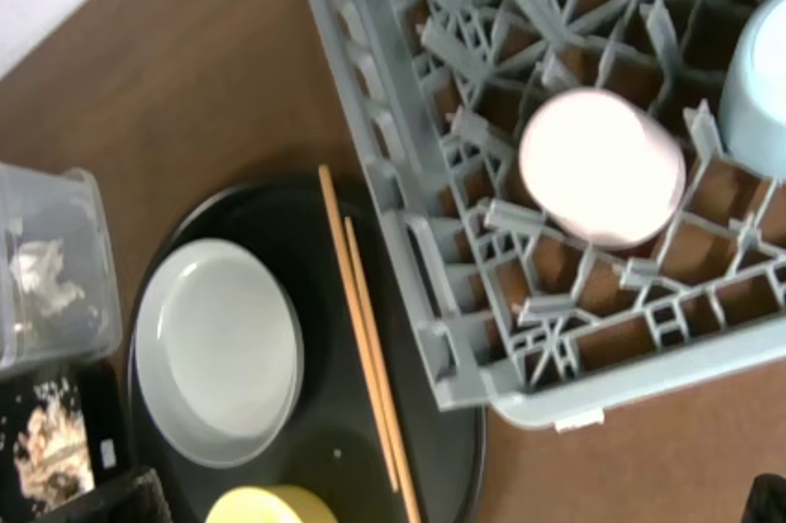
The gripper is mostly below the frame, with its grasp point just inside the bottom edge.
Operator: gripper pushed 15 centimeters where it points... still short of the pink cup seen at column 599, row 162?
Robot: yes
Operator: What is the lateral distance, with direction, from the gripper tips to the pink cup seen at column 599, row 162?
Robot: 2.6 inches right, approximately.
